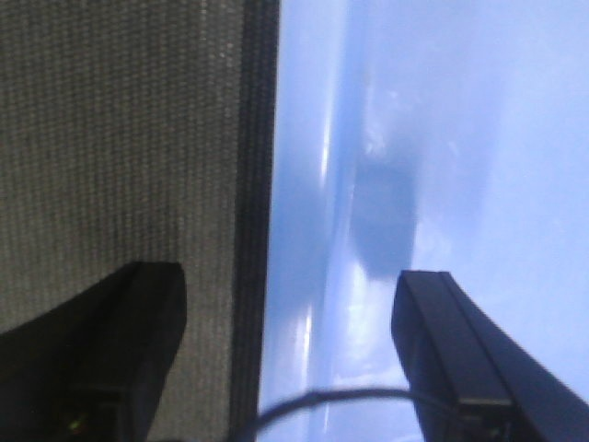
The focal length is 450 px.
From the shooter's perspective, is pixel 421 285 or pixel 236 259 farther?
pixel 236 259

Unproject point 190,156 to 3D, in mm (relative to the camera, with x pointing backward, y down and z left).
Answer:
(-135, -13, 28)

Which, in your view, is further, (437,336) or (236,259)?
(236,259)

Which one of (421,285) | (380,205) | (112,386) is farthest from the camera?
(380,205)

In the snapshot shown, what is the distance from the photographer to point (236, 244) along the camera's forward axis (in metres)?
0.142

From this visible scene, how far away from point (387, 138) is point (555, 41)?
0.169ft

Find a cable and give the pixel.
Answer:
(322, 400)

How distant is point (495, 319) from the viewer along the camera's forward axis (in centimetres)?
14.6

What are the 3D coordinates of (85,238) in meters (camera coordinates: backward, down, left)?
(-0.140, 0.011, 0.061)

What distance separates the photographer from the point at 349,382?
0.150 meters

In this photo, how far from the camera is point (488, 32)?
0.407 ft

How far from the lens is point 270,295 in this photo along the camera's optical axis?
0.132 meters

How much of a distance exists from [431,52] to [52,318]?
112 mm

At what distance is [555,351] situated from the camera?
0.149 meters

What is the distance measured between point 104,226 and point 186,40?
60mm

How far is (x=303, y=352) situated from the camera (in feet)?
0.448

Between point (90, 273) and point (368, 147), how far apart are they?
94mm

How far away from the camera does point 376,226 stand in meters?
0.137
